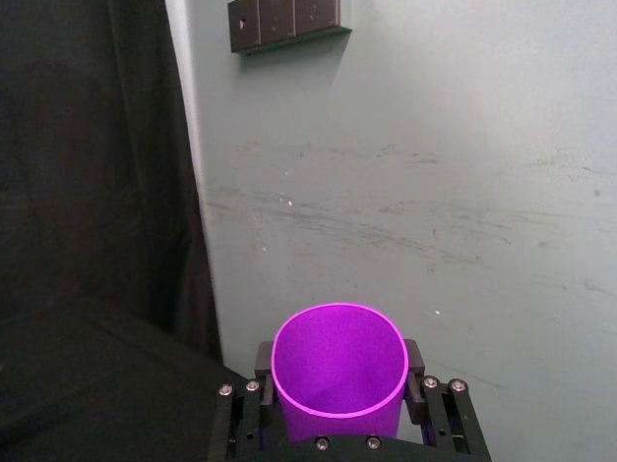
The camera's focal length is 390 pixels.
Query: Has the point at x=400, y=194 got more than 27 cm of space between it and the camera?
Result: yep
